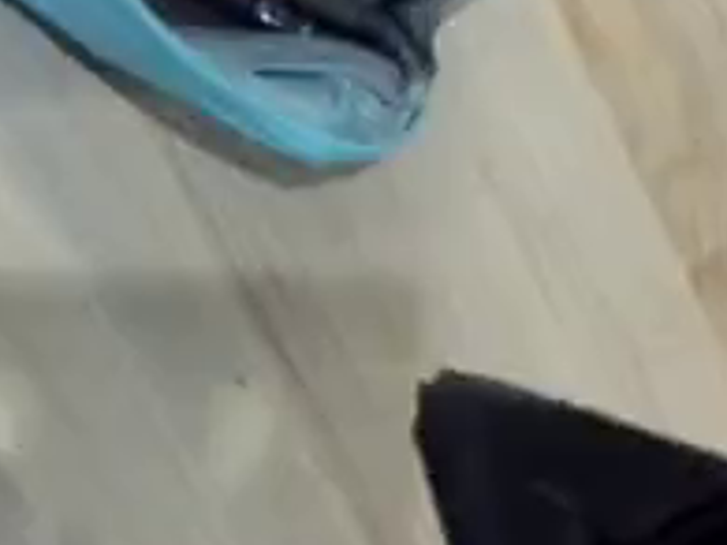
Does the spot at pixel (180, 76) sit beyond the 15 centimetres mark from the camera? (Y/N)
Y.
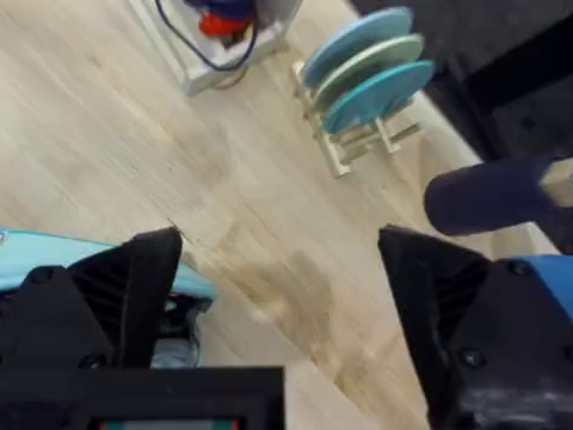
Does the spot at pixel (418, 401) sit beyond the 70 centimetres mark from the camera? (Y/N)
N.
